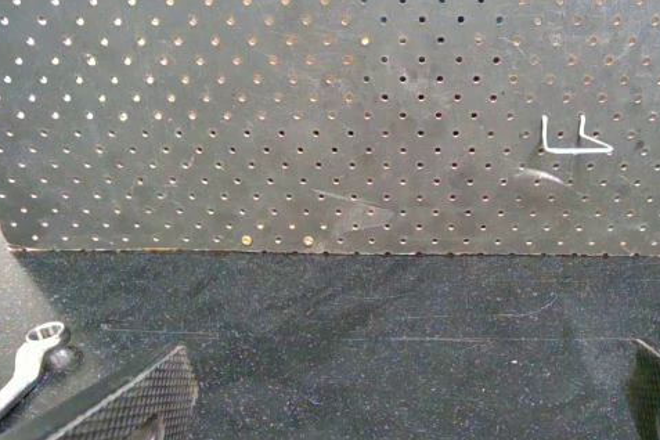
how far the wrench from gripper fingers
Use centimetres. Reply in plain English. Around 31.0 centimetres, I'd say.
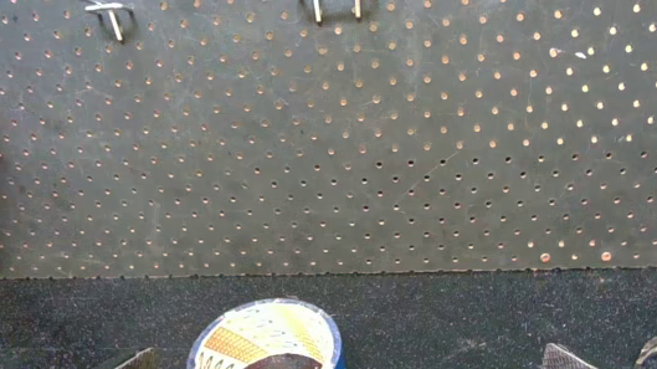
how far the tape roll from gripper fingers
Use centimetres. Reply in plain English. Around 21.5 centimetres, I'd say.
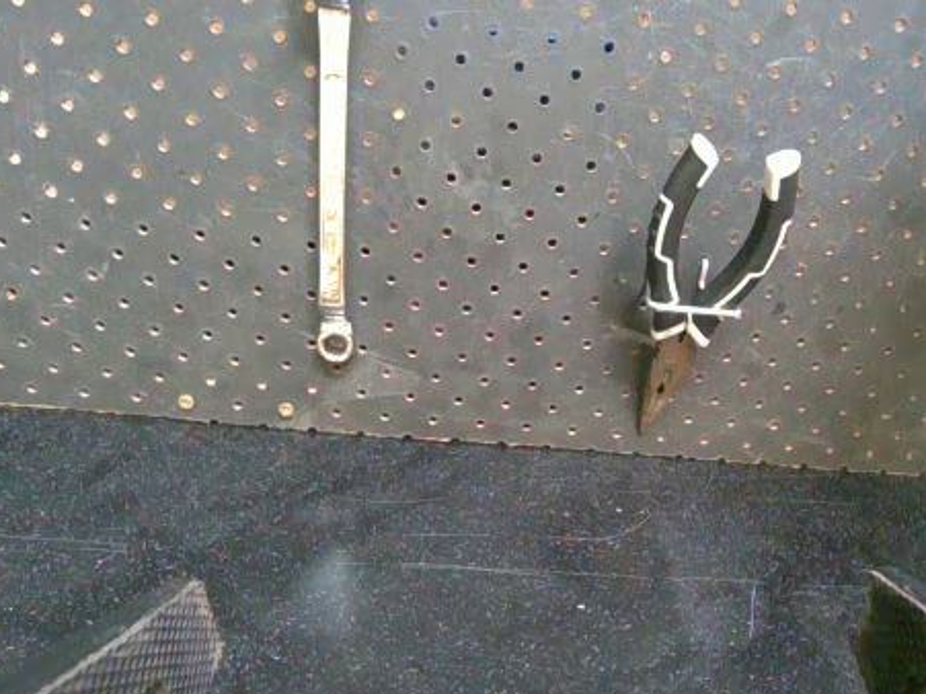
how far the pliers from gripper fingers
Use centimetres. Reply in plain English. Around 23.9 centimetres, I'd say.
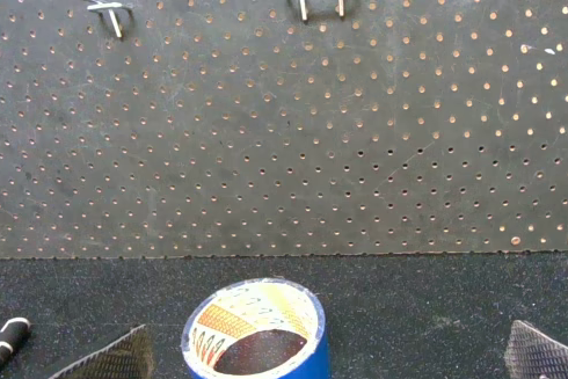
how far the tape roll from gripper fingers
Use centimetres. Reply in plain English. Around 21.4 centimetres, I'd say.
